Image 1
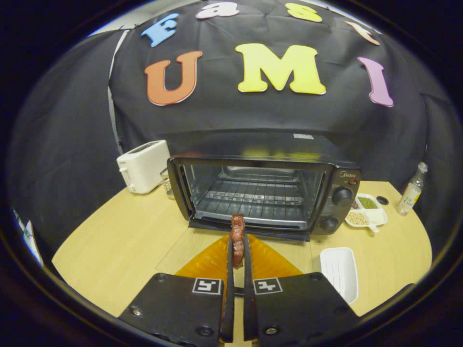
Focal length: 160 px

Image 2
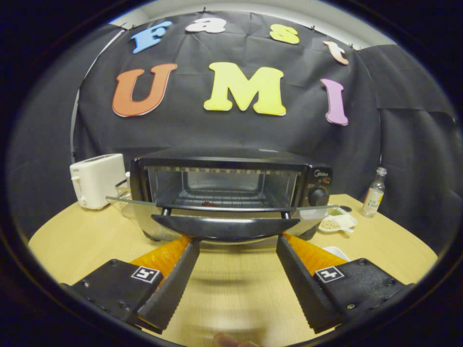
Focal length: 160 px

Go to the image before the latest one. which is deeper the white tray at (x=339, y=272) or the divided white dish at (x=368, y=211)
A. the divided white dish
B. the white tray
A
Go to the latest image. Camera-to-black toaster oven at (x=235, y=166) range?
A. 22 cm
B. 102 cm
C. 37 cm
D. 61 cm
A
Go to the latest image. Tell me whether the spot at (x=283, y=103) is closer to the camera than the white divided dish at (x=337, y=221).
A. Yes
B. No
B
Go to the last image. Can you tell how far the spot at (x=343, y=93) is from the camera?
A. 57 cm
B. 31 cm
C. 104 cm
A
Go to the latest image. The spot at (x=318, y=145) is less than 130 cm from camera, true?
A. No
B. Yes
B
